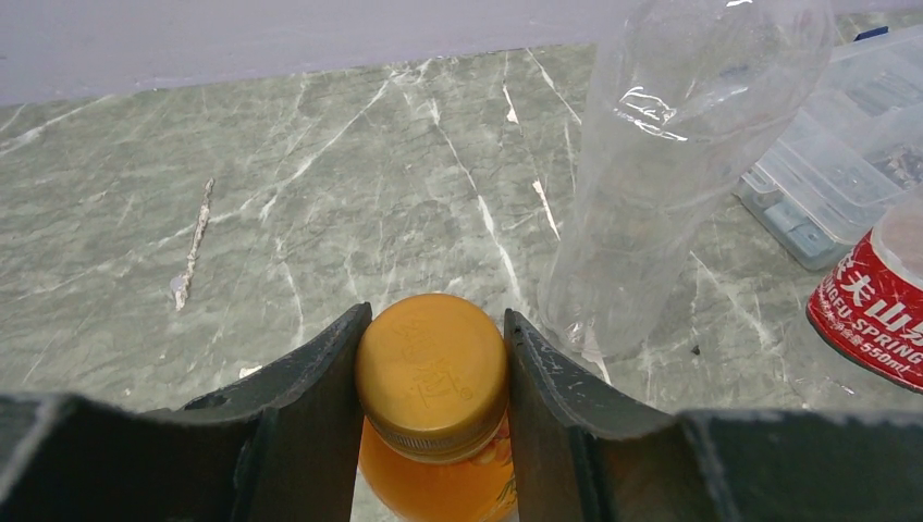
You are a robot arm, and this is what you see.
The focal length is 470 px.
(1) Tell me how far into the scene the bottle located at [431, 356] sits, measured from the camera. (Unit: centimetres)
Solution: ~12 centimeters
